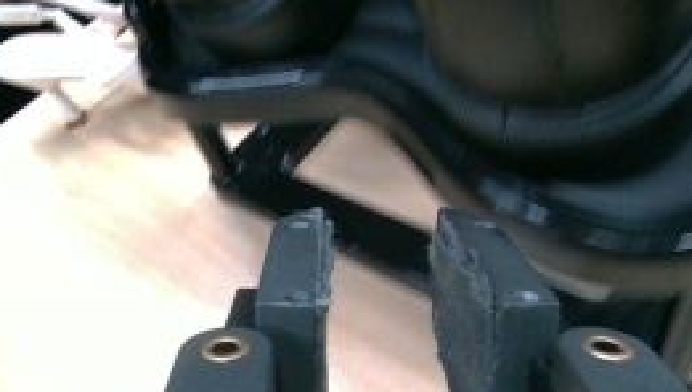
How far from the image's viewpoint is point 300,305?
0.075m

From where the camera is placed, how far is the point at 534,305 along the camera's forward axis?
7.5 centimetres

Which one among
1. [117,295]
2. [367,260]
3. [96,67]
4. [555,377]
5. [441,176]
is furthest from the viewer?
[96,67]

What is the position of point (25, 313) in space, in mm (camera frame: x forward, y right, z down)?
(325, -186, 68)

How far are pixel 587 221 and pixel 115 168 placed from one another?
1.090ft

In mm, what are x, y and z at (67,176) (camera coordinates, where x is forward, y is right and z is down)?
(404, -197, -14)

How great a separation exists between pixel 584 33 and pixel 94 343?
28.0cm

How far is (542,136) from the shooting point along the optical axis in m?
0.146

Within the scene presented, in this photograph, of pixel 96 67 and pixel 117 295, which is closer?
pixel 117 295

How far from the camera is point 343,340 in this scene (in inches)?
10.41

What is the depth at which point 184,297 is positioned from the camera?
304 mm

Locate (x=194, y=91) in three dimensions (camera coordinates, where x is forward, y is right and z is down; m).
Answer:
(0.237, -0.062, -0.043)

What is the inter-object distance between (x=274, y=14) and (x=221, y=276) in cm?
15.4

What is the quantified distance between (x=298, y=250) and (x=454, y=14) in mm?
68

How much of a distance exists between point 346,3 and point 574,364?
17.7 centimetres

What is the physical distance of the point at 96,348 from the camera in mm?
296

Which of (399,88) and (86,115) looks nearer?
(399,88)

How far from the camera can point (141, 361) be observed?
28.4 centimetres

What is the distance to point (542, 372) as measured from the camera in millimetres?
76

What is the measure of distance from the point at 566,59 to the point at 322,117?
0.378 ft

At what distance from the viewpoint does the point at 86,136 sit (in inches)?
17.00

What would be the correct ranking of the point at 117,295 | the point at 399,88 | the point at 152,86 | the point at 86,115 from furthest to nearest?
the point at 86,115 > the point at 117,295 > the point at 152,86 > the point at 399,88

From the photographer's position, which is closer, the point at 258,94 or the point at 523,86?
the point at 523,86
